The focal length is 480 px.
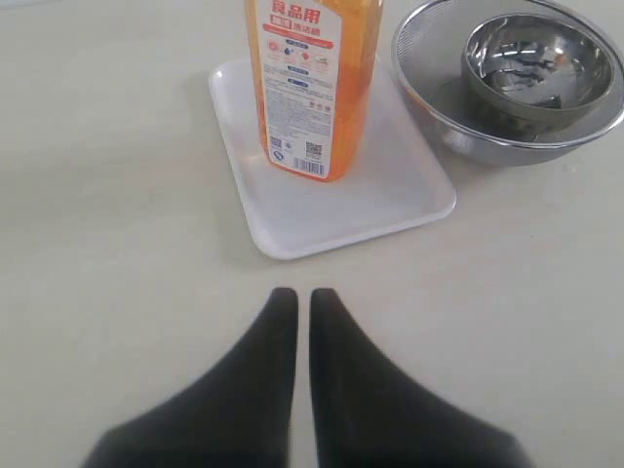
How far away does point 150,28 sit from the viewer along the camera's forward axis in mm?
584

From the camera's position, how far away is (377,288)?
1.322 feet

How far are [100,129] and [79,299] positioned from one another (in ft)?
0.616

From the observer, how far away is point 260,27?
1.110 ft

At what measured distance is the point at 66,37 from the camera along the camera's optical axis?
1.880 ft

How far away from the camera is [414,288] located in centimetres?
40.3

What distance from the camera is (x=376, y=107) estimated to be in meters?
0.513

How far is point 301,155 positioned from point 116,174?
18.1cm

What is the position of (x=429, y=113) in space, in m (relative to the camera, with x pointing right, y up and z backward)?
(0.104, 0.086, -0.419)

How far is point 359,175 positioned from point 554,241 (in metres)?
0.183

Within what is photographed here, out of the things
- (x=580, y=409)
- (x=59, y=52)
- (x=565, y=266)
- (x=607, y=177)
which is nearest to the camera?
(x=580, y=409)

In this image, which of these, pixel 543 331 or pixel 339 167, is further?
pixel 339 167

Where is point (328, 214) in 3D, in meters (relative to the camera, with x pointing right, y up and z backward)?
(0.017, -0.003, -0.440)

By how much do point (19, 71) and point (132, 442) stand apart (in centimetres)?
60.0

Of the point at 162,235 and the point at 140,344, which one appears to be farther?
the point at 162,235

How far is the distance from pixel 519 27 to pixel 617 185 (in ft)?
0.602

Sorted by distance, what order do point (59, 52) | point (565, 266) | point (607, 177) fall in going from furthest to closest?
point (59, 52) > point (607, 177) > point (565, 266)

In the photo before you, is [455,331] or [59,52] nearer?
[455,331]

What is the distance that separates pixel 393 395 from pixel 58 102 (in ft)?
1.792

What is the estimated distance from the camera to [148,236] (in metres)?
0.427

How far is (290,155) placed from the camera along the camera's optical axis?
17.54 inches

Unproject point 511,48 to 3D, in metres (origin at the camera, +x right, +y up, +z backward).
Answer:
(0.206, 0.168, -0.496)

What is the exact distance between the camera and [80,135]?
0.491 meters
